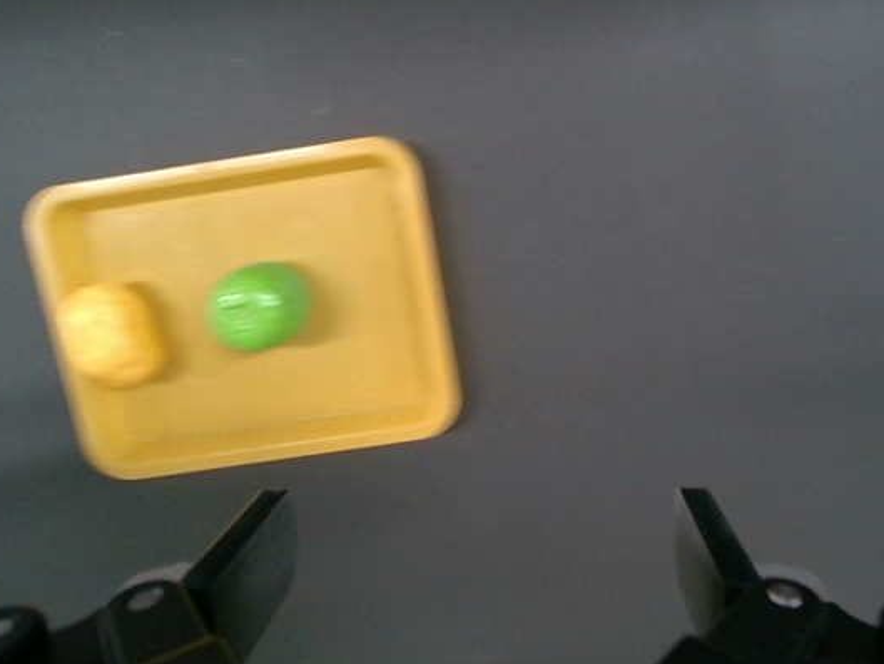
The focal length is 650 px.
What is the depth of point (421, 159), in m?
0.557
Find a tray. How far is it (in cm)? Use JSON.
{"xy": [361, 213], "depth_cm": 56.1}
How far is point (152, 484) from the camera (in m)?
0.598
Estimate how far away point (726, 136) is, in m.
0.559
